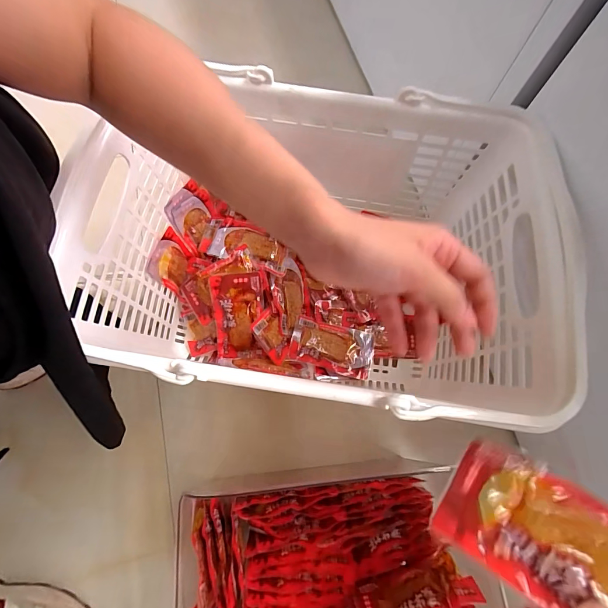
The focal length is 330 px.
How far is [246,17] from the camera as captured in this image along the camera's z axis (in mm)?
879

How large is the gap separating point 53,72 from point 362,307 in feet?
1.29

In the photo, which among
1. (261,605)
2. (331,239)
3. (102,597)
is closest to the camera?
(331,239)

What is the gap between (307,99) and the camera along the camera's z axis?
0.34 metres

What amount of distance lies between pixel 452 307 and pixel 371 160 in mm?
276

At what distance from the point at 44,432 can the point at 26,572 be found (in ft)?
0.52

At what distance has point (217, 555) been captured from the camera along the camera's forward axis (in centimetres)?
34.9

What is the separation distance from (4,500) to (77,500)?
0.271 feet

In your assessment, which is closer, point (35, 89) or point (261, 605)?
point (35, 89)

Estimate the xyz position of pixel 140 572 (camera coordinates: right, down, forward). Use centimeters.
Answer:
(-19.3, 31.9, 38.9)

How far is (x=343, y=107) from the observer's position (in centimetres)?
34.4

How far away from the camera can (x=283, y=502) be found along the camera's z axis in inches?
14.44

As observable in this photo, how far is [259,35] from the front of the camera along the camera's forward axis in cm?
89.4

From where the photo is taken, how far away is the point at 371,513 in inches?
14.14

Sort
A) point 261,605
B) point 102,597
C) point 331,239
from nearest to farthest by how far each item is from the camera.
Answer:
point 331,239
point 261,605
point 102,597

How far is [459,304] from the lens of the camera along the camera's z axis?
194mm

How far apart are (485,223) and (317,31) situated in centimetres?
76.2

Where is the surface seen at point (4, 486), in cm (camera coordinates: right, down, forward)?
(-36.7, 22.4, 40.2)

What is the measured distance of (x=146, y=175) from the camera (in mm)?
375

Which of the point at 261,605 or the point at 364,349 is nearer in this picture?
the point at 261,605

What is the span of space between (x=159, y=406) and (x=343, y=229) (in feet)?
1.25

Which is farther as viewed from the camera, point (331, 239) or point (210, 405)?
point (210, 405)

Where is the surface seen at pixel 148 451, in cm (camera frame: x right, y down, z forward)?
(-20.4, 19.4, 43.1)
